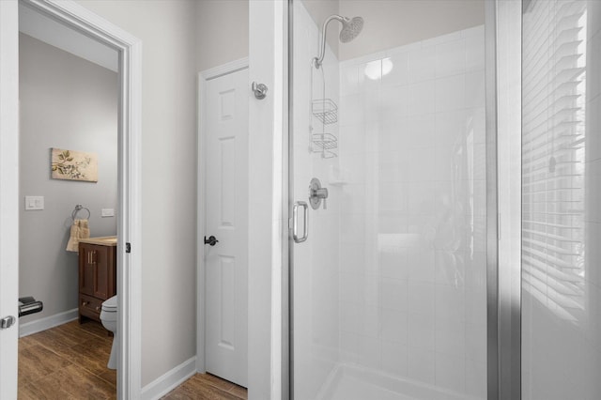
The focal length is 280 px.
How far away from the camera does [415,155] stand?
1.33 m

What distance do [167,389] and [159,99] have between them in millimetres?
1773

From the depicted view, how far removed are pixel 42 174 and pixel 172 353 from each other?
2198 millimetres

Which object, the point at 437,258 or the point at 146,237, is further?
the point at 146,237

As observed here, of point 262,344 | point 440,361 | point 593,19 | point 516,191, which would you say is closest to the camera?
point 593,19

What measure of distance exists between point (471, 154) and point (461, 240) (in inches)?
14.6

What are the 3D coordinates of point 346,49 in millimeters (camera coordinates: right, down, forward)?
(227, -737, 1382)

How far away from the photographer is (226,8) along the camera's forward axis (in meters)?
1.88

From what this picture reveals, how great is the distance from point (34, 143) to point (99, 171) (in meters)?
0.61

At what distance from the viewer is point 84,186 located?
3006 millimetres

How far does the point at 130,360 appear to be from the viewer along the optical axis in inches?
59.9

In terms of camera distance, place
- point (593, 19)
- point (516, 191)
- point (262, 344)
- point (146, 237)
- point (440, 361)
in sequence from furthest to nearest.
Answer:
point (146, 237)
point (440, 361)
point (262, 344)
point (516, 191)
point (593, 19)

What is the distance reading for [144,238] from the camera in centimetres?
163

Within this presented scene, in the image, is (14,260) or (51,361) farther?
(51,361)

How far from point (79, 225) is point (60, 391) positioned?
5.27 feet

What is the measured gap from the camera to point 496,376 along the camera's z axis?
3.27 feet

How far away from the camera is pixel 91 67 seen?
3.11 meters

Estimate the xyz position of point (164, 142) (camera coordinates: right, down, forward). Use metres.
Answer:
(-0.85, -0.36, 1.76)

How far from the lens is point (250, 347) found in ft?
3.58

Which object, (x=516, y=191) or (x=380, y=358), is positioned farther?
(x=380, y=358)

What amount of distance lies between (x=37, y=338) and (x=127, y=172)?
2.11 metres

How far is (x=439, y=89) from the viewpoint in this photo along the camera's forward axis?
128 centimetres

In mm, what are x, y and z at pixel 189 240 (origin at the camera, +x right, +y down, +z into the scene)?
(-768, 282, 1951)
